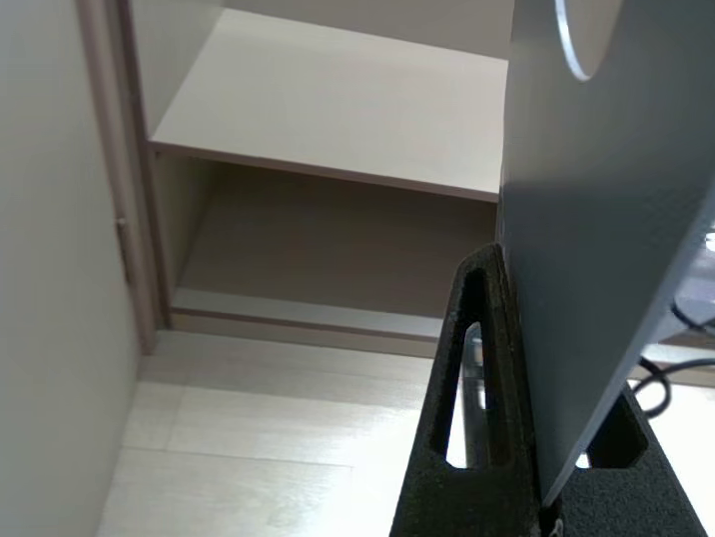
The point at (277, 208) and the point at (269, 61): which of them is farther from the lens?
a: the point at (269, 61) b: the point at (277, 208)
b
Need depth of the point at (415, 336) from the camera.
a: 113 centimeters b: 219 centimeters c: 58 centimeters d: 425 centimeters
a
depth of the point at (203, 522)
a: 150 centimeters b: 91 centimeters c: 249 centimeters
b
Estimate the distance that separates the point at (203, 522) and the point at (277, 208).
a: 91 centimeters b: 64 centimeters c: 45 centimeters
b
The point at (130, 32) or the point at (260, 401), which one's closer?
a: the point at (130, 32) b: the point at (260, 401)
a
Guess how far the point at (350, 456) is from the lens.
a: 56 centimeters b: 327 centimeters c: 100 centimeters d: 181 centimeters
c
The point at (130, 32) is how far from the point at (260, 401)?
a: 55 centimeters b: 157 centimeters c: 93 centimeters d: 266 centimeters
a
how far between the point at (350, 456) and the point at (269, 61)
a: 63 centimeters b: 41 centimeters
a
